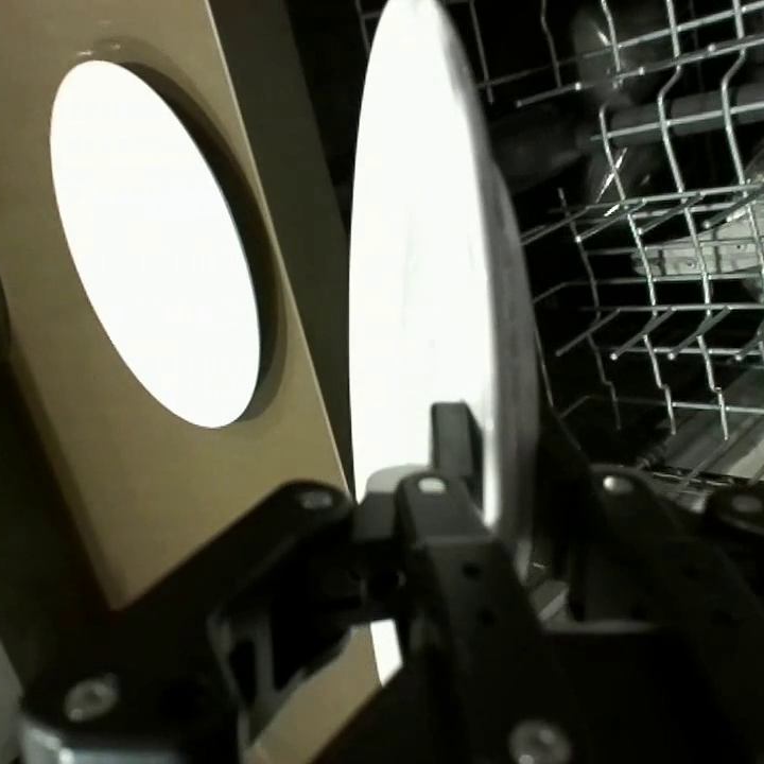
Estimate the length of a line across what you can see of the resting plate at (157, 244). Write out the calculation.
Real size ~ 19.7 cm
Edges: (85, 62), (224, 426)
Apparent size = sqrt((224 - 85)**2 + (426 - 62)**2) = 390 px
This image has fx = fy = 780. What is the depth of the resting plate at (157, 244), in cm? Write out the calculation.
Depth = focal length * real size / apparent size = 780 * 19.7 / 390 = 39.4 cm
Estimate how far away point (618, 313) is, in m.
0.599
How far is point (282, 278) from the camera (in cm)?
36.1
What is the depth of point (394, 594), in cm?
12.3
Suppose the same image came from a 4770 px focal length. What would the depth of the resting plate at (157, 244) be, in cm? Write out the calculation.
Depth = focal length * real size / apparent size = 4770 * 19.7 / 390 = 240.9 cm
